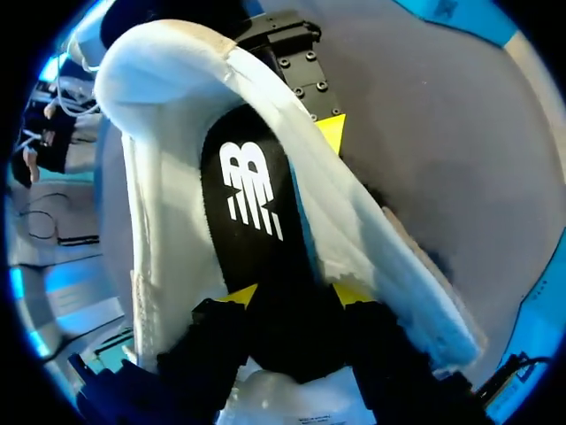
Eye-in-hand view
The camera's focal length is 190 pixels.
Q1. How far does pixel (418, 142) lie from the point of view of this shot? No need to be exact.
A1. 110 millimetres

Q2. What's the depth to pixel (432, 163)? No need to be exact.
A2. 109 millimetres

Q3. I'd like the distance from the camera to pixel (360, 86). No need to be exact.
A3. 116 millimetres

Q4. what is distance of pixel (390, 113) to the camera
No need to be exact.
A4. 113 millimetres

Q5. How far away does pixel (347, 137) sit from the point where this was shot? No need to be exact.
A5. 121 millimetres

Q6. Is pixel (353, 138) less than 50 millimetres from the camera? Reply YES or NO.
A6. NO

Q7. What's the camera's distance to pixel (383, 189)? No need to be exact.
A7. 118 millimetres

